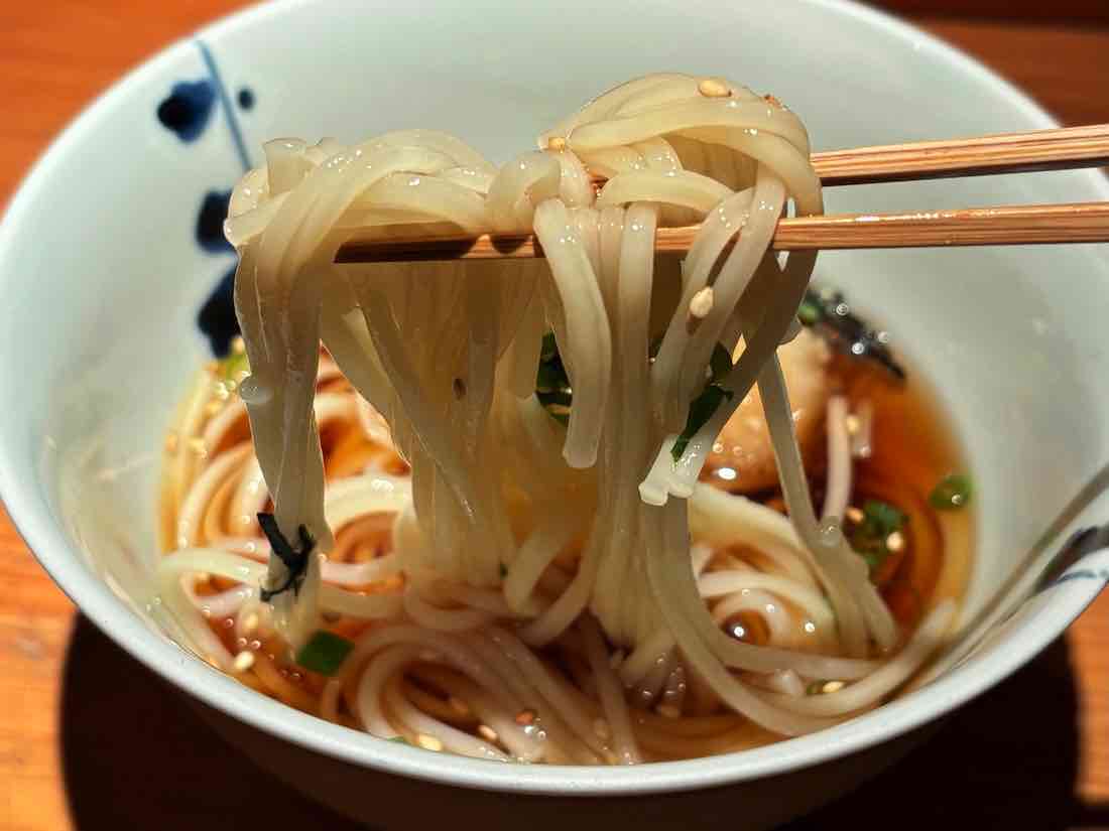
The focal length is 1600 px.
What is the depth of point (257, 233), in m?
0.164
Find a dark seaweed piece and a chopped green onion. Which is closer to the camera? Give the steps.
Dark seaweed piece: pixel (846, 329), depth ~ 26.0 cm
Chopped green onion: pixel (553, 381), depth ~ 18.6 cm
Comparison: 18.6 < 26.0
Closer to the camera: chopped green onion
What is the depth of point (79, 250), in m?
0.205
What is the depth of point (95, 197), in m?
0.210
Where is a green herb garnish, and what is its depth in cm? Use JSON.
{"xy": [706, 400], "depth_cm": 17.3}
